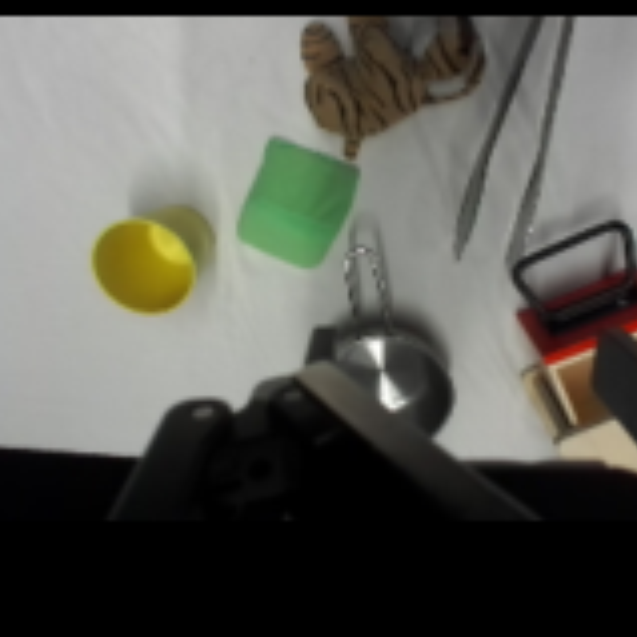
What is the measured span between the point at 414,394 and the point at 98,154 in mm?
377

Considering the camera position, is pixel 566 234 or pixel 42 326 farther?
pixel 42 326

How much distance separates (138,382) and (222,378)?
0.089 metres

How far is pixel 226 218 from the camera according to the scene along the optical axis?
45.1 centimetres

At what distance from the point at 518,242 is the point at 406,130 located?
14.5cm

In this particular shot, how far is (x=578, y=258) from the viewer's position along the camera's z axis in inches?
16.91

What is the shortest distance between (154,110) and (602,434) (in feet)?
1.569

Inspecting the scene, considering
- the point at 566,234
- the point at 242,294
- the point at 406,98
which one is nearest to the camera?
the point at 406,98

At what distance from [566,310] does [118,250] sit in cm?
38.6

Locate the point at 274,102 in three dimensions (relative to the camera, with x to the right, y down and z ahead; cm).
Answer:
(-3.7, -18.3, 40.0)

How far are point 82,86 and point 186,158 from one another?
0.324 feet

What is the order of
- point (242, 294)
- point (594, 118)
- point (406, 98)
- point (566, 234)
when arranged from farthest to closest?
1. point (242, 294)
2. point (566, 234)
3. point (594, 118)
4. point (406, 98)

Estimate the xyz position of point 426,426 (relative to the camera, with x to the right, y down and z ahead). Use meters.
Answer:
(0.106, 0.106, 0.476)

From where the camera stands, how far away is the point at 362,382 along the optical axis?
20.05 inches

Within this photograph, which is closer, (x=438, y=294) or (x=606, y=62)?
(x=606, y=62)

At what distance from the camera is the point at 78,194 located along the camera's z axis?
455 mm

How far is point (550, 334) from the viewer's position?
42.0cm

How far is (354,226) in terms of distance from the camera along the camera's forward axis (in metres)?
0.440

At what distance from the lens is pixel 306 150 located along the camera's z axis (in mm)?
409

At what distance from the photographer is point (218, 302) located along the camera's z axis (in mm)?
491

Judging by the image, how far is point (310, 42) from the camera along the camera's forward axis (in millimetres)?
363

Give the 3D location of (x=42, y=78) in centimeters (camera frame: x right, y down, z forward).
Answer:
(-22.9, -20.1, 41.3)

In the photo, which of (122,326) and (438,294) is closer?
(438,294)
